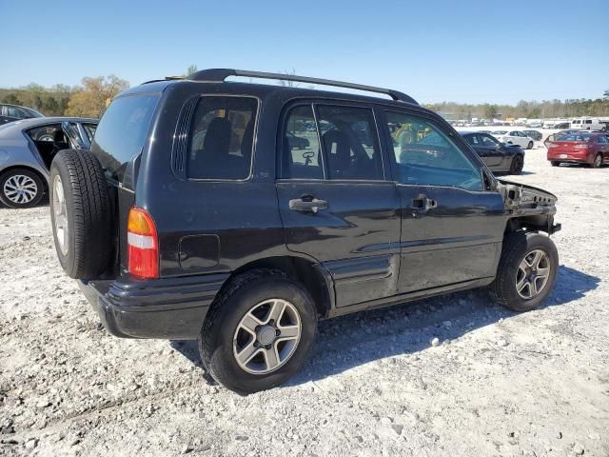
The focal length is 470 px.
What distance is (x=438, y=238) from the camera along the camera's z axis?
11.8 ft

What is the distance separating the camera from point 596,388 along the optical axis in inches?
125

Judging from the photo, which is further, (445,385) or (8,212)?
(8,212)

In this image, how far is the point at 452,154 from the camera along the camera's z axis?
3.82 m

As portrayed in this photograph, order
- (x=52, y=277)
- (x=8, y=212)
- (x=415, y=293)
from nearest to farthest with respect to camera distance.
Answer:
(x=415, y=293)
(x=52, y=277)
(x=8, y=212)

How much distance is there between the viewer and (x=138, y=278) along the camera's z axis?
2529 millimetres

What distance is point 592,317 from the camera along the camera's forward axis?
4.39 m

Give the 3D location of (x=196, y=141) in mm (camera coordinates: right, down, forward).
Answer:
(-608, -490, 2637)

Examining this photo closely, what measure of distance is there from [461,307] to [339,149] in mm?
2260

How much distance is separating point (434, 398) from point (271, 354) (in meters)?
1.08

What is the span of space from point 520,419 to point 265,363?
1582 millimetres

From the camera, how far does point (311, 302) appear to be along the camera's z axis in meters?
3.07

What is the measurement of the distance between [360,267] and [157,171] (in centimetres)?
147

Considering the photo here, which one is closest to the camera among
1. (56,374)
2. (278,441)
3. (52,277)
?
(278,441)

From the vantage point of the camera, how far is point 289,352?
9.97 ft

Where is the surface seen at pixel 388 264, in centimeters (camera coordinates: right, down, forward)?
(60, 26, 335)

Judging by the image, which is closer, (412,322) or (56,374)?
(56,374)

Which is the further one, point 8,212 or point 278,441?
point 8,212

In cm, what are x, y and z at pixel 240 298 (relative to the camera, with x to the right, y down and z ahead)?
(-38, 41, 274)

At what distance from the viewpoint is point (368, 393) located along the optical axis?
301 cm

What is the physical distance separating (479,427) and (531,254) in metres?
2.23

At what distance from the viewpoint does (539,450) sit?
2.55m

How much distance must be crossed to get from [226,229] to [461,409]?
5.92ft
